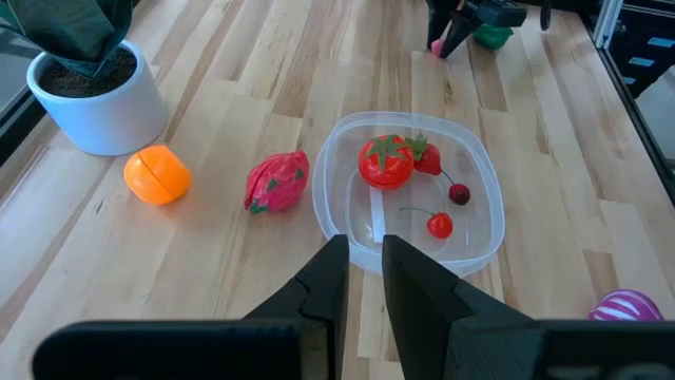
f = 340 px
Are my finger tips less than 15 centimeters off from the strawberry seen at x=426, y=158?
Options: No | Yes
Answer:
No
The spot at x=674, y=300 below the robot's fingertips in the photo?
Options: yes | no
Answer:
yes
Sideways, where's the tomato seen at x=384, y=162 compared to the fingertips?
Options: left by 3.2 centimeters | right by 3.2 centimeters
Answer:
right by 3.2 centimeters
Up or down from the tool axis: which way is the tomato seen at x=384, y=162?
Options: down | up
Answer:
down
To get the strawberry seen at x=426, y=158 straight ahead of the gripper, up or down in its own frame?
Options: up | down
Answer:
down
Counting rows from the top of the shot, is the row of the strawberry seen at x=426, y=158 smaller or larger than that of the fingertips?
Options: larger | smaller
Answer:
smaller
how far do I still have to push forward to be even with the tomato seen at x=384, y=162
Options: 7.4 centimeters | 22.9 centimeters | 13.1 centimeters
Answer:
22.9 centimeters
